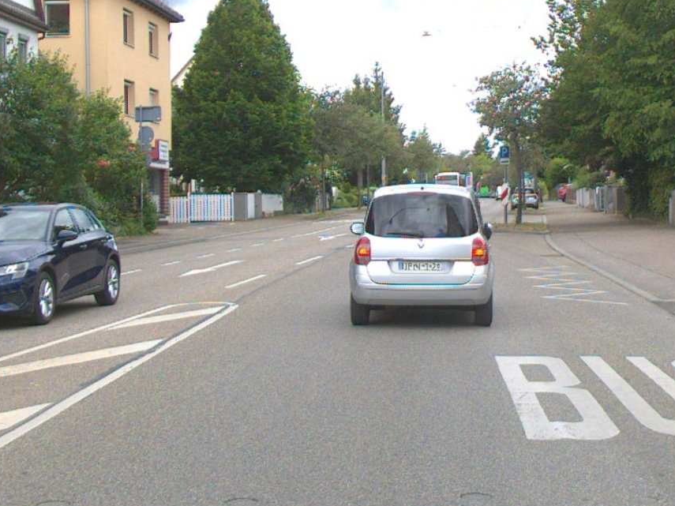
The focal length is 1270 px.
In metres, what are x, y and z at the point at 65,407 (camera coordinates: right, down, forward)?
(-1.94, 1.05, 9.37)

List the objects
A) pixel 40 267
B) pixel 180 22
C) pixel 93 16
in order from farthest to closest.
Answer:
pixel 180 22, pixel 93 16, pixel 40 267

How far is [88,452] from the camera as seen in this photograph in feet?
25.2

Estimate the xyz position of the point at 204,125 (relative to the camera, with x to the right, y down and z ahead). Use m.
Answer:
(-6.67, -6.14, 64.95)

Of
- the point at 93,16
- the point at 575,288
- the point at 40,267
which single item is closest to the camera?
the point at 40,267

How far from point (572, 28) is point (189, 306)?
3114cm

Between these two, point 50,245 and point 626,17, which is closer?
point 50,245

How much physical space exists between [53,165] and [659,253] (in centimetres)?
1730

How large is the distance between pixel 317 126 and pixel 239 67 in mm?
5035

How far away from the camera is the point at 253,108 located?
6480cm

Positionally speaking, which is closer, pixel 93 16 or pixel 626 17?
pixel 626 17

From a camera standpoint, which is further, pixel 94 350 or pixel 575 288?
pixel 575 288

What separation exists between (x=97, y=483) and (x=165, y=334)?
23.7 ft

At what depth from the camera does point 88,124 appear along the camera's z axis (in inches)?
1512

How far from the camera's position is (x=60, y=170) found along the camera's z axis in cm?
3731

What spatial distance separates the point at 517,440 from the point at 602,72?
115 ft

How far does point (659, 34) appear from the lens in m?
41.0

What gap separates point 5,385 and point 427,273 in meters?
4.96

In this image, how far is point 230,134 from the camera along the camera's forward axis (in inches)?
2536

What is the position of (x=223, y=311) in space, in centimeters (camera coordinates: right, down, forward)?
(-146, 71, 1678)

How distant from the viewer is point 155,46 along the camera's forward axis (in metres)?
57.5

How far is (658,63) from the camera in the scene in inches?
1582

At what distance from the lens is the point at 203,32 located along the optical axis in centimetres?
6729
